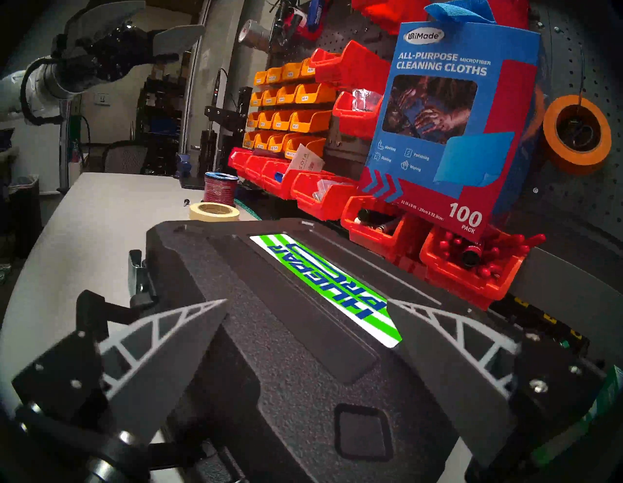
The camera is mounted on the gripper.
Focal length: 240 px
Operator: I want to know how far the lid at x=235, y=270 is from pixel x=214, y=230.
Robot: ~6.6 centimeters
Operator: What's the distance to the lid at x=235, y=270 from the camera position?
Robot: Estimated at 15.3 centimeters.
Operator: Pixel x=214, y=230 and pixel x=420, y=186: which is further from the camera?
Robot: I think pixel x=420, y=186.
